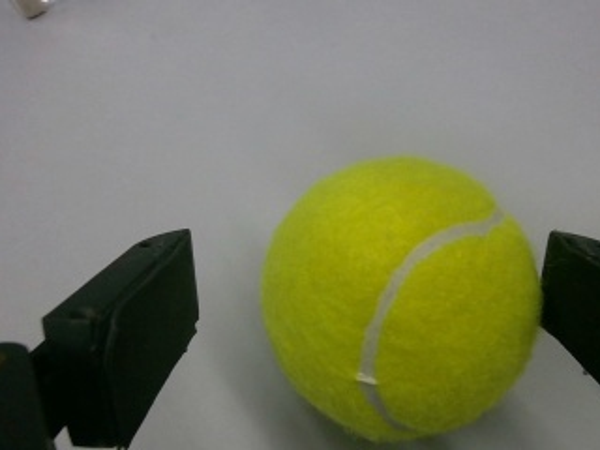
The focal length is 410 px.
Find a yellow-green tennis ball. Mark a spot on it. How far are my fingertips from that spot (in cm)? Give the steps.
Where the fingertips would meet: at (365, 248), depth ≈ 11.2 cm
Yellow-green tennis ball: at (402, 291), depth ≈ 7.3 cm
Forward = object depth - fingertip depth = 7.3 - 11.2 = -3.9 cm
Right of the fingertips ≈ 0.4 cm
Down from the fingertips ≈ 0.5 cm
Total distance = √(forward² + right² + down²) = √((-3.9)² + 0.4² + 0.5²) = 4.0 cm
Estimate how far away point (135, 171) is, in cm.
16.7
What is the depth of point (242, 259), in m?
0.15
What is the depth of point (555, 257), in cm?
8.7
